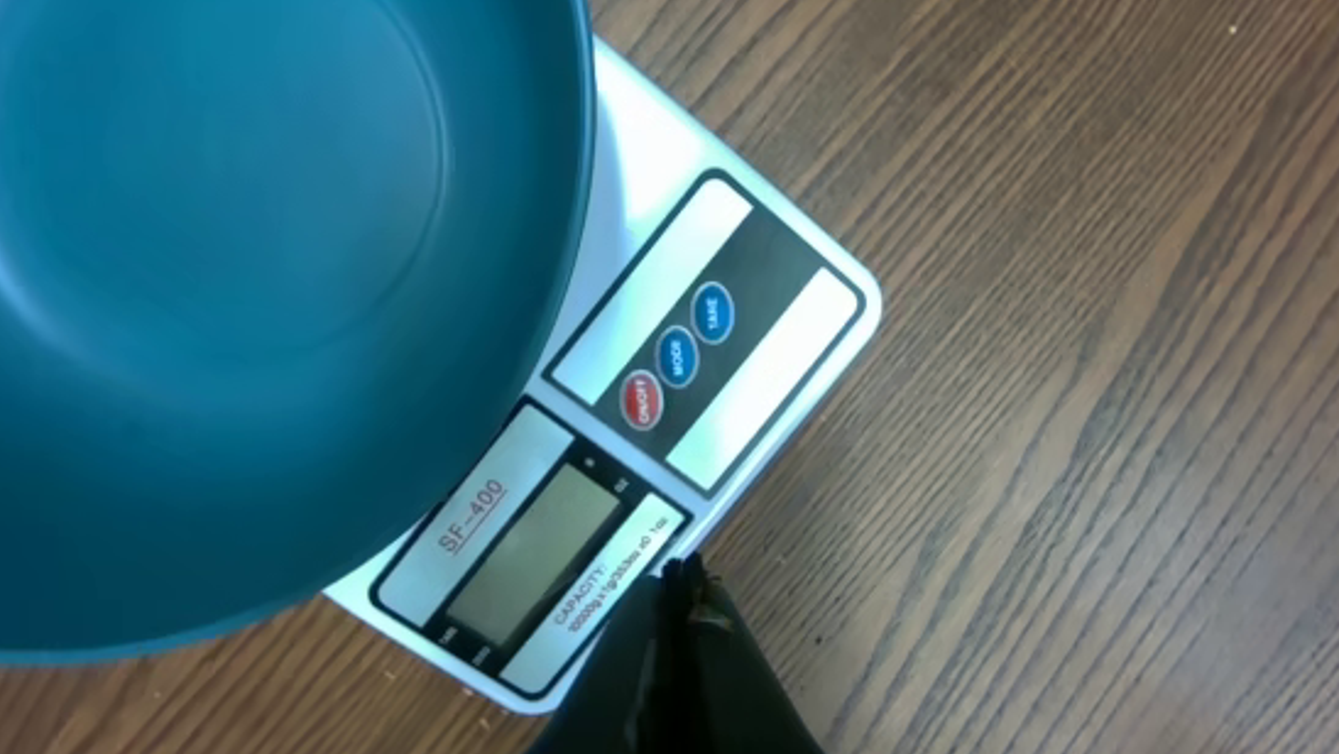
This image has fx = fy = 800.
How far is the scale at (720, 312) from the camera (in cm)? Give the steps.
True span ~ 15.4 cm
Edges: (441, 666), (748, 165)
Span in the image = sqrt((748 - 441)**2 + (666 - 165)**2) = 588 px
Depth = focal length * true span / span in the image = 800 * 15.4 / 588 = 21.0 cm
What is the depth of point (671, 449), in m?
0.21
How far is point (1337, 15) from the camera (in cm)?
22.2
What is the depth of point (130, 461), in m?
0.16
